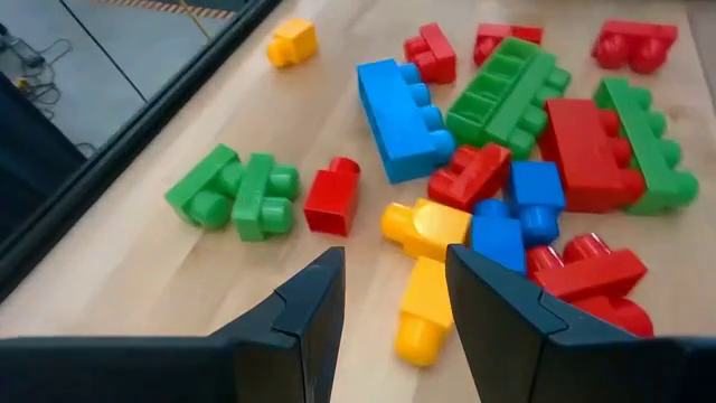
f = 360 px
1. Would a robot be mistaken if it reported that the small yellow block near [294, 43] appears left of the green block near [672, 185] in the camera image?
no
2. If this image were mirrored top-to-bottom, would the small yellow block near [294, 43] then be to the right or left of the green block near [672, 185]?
left
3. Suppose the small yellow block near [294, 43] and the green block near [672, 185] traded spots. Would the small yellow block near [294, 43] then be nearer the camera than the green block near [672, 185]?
yes
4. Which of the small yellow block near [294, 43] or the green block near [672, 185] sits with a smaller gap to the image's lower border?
the green block
